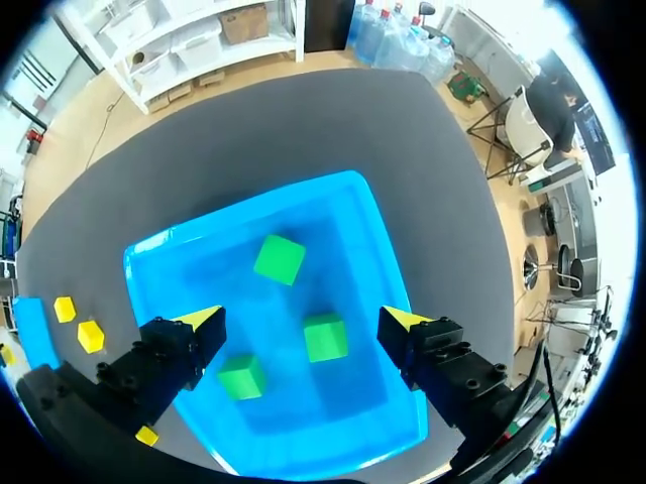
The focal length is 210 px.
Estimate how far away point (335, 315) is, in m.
0.164
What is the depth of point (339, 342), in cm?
13.9
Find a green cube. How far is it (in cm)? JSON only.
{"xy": [281, 256], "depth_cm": 14.7}
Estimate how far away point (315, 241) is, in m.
0.182
